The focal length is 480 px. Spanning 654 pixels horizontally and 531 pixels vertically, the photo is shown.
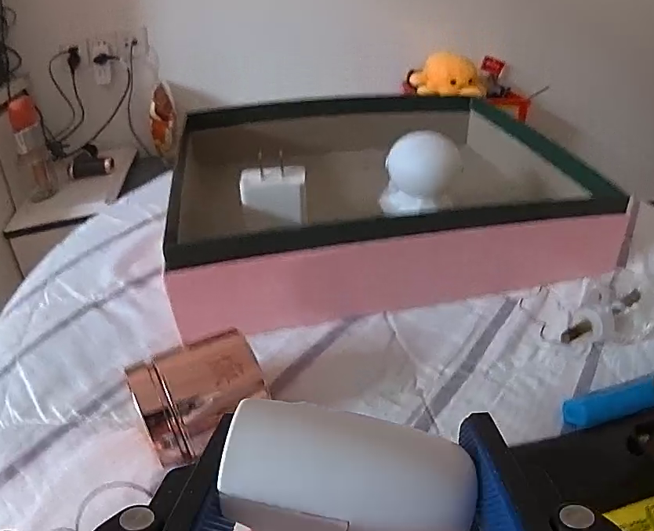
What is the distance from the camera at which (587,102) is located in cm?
150.8

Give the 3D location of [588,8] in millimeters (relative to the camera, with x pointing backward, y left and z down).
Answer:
(-1303, -869, -900)

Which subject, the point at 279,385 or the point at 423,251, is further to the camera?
the point at 423,251

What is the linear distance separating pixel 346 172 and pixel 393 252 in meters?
0.184

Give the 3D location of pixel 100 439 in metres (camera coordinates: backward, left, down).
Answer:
(-0.191, 0.103, 0.076)

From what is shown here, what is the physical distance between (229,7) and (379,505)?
1.333 meters

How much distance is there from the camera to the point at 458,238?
24.8 centimetres

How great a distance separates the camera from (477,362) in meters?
0.231

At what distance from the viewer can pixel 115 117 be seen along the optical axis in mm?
1237

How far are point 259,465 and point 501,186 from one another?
364mm

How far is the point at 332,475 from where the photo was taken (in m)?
0.083

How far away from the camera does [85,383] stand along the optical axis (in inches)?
8.60

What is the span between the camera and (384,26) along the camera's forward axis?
4.147ft

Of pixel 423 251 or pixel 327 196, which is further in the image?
pixel 327 196

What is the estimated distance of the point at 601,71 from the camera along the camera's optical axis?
1.448 meters

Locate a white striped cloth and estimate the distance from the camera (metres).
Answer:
(66, 334), 0.248 metres

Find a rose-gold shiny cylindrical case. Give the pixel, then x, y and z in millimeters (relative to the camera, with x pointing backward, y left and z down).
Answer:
(191, 396), at (-172, 51, 48)

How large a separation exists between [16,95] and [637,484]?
4.684 feet

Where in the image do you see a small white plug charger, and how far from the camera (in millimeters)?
(271, 189), 284 millimeters
